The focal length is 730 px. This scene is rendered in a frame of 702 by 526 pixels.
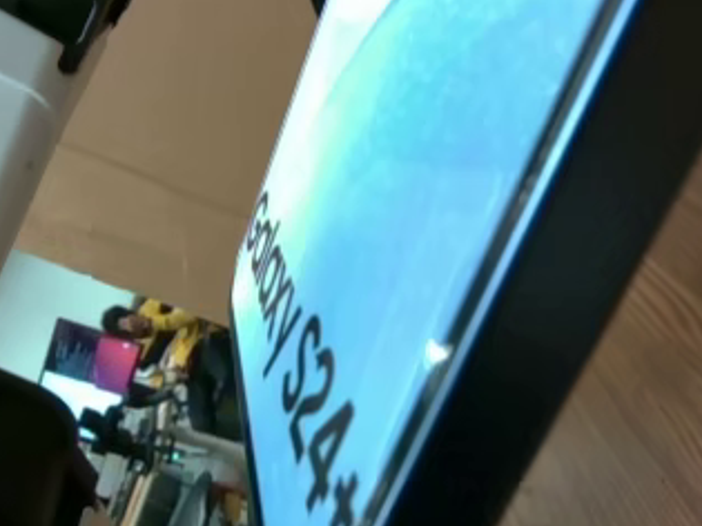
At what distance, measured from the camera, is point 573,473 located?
0.44m

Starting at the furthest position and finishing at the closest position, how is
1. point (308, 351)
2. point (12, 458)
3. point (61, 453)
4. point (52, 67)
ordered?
point (61, 453) > point (12, 458) > point (52, 67) > point (308, 351)

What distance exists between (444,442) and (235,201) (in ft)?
2.77

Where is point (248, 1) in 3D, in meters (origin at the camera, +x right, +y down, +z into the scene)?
(-0.114, -0.287, 0.806)

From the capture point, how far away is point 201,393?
3.34 m

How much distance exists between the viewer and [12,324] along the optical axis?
3.30 metres

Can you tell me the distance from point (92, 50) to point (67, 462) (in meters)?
0.20

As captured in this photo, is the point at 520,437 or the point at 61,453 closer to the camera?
the point at 520,437

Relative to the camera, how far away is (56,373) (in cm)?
309.7

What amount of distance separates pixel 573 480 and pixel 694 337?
0.368 feet

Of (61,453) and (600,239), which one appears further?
(61,453)

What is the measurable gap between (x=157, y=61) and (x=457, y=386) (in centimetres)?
83.8

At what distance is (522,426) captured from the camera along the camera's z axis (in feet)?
0.13

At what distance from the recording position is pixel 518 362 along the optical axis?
0.125 feet

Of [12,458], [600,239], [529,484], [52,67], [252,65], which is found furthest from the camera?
[252,65]

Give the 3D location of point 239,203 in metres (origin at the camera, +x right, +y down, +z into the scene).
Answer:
(-0.135, -0.070, 0.867)

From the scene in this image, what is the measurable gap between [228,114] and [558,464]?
0.55 meters

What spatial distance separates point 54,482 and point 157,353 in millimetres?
3214

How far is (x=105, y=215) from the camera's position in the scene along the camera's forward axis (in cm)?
85.4

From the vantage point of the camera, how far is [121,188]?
0.85 m

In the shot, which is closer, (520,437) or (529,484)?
(520,437)

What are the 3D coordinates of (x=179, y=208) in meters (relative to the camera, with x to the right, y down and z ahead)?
(-0.207, -0.065, 0.861)

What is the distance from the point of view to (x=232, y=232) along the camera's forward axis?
2.872ft
